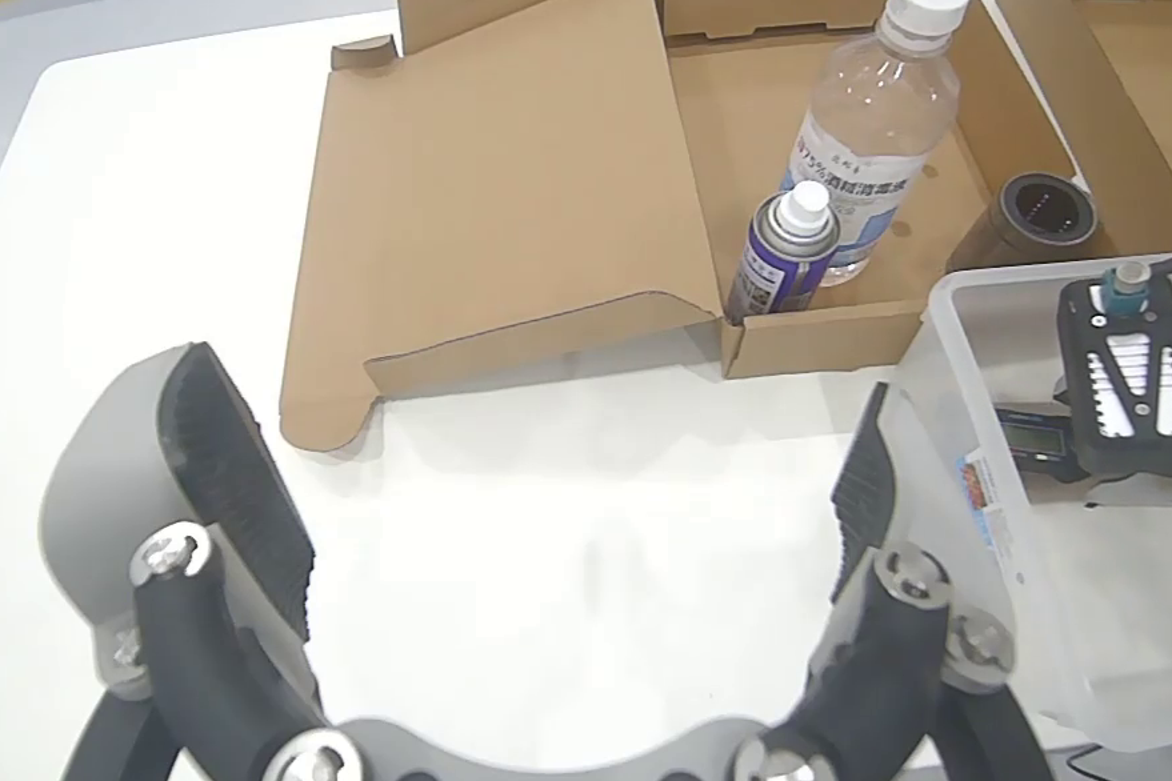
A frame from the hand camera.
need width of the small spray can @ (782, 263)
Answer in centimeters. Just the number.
4
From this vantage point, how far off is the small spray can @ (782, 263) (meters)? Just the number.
0.32
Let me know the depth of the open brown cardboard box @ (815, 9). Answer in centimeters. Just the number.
49
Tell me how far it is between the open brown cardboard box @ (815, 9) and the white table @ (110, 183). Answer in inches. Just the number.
23
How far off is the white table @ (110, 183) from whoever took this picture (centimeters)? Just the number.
51
